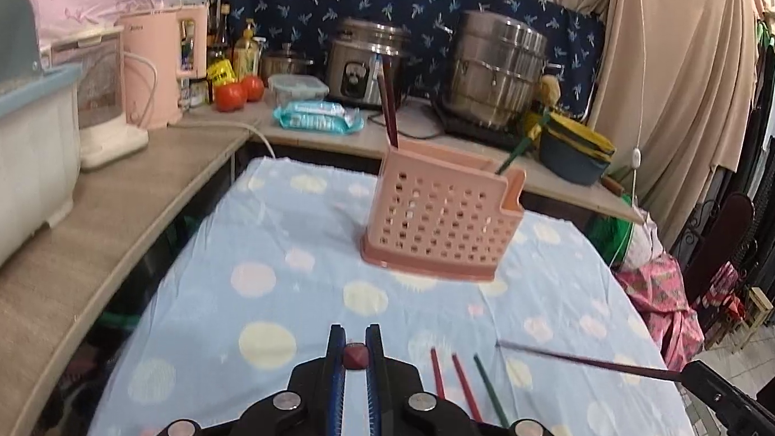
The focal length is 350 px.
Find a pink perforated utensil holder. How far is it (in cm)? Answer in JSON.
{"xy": [442, 228], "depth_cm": 38.6}
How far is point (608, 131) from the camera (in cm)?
99.9
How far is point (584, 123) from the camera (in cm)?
103.2
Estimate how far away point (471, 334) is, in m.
0.347
